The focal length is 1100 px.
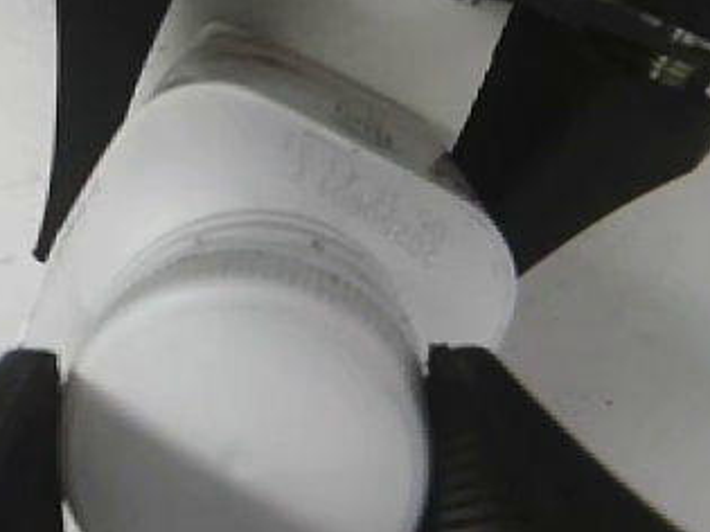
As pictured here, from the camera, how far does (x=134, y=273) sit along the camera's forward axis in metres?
0.12

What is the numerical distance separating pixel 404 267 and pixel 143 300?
3.4cm

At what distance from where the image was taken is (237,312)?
0.364 ft

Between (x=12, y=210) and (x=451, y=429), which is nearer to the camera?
(x=451, y=429)

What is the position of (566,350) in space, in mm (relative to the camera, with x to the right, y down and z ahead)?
(48, 19, 258)

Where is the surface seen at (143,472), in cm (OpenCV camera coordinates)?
(-2.2, 2.1, 11.3)

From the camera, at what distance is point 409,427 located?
0.374 feet

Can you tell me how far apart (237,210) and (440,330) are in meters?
0.03

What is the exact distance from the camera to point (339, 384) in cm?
11.2

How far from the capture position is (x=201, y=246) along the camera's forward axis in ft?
0.39

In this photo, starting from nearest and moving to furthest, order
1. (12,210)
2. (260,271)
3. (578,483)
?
(578,483) < (260,271) < (12,210)

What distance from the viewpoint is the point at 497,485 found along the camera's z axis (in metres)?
0.10

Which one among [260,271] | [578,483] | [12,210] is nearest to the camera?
[578,483]

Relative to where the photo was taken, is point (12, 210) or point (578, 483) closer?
point (578, 483)

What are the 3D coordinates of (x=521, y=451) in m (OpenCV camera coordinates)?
(0.014, 0.016, 0.097)

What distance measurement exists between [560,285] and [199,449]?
15.4 cm

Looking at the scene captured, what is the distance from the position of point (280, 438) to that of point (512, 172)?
0.09 m

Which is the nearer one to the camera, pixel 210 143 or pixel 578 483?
pixel 578 483

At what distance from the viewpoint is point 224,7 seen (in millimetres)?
228

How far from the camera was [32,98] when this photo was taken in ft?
0.74

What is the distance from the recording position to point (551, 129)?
18.2 cm

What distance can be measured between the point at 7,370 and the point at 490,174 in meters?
0.10

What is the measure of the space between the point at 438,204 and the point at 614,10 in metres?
0.07
